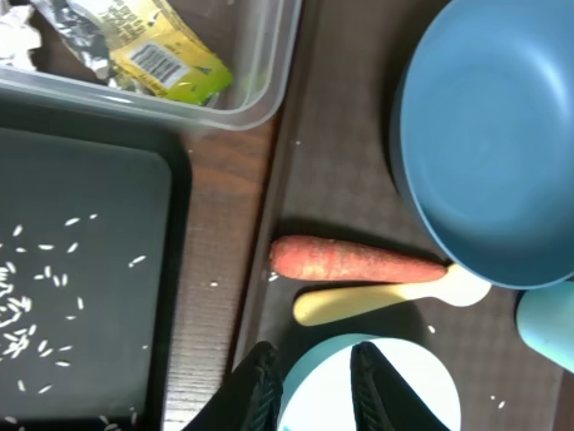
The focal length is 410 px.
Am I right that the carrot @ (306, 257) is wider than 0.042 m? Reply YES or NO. NO
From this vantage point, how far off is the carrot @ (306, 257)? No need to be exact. About 24 cm from the camera.
